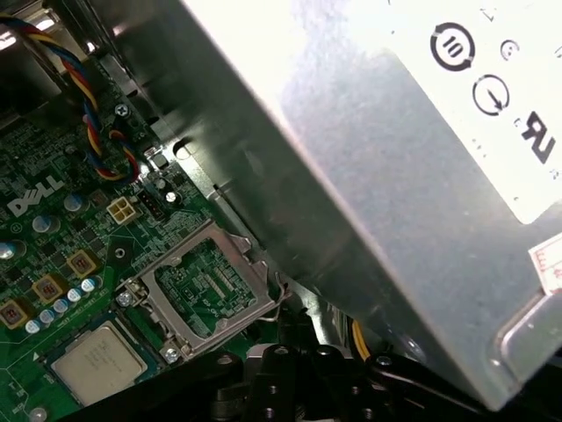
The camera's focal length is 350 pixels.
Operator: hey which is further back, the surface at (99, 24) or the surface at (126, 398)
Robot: The surface at (99, 24)
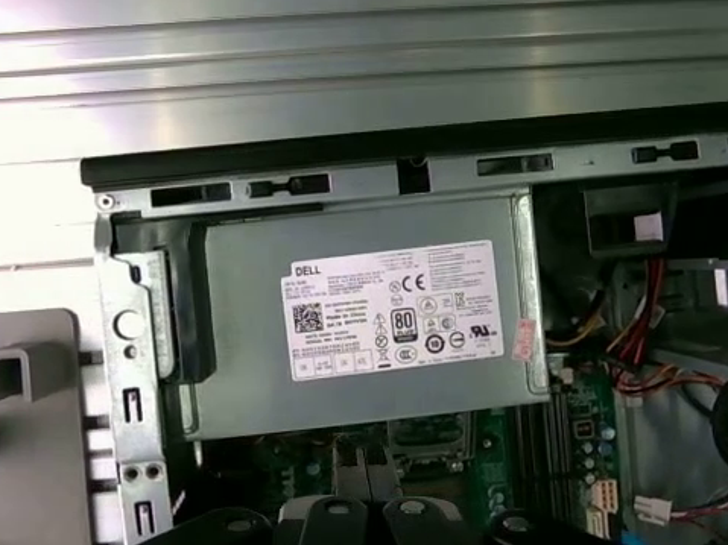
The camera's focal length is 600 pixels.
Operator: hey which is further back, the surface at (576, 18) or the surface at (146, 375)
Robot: The surface at (576, 18)
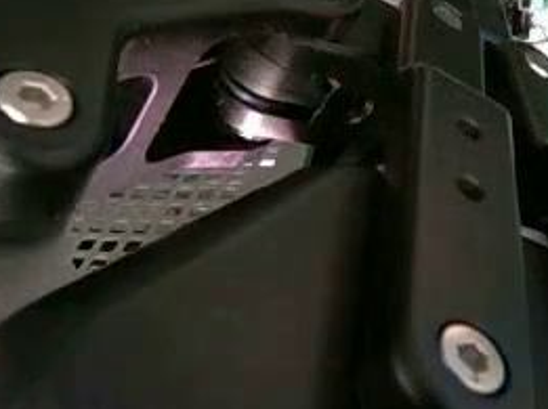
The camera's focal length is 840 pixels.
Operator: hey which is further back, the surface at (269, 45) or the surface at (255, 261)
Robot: The surface at (269, 45)
